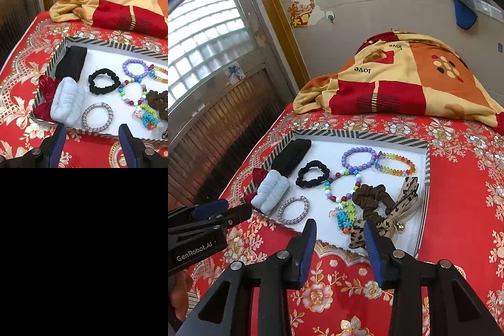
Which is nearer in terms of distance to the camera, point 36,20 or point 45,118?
point 45,118

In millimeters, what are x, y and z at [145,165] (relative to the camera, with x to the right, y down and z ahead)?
(37, 48, 61)

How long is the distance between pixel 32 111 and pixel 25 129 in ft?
0.16

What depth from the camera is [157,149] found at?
7.80 inches

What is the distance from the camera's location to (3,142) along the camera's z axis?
207mm

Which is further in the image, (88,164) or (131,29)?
(131,29)

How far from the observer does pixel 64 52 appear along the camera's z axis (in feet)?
1.09

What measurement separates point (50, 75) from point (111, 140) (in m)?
0.18

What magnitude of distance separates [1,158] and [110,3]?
52.0 cm

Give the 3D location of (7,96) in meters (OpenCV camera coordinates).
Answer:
(-0.178, 0.026, 0.268)

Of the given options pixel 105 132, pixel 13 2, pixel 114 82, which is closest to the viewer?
pixel 105 132

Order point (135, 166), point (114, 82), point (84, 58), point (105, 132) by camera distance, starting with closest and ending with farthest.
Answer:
1. point (135, 166)
2. point (105, 132)
3. point (114, 82)
4. point (84, 58)

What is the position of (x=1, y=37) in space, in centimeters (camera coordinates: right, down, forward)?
(-32.3, -19.1, 41.8)

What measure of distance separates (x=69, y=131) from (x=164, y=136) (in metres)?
0.17

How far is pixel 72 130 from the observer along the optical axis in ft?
0.68

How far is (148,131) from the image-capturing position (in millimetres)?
220

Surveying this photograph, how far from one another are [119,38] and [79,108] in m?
0.28

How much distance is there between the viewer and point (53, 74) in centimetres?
28.6

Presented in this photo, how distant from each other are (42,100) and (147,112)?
20.8 cm

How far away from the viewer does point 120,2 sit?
416 millimetres

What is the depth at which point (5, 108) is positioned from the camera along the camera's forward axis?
0.25 metres

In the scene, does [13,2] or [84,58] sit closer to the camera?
[84,58]

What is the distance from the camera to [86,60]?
322 mm
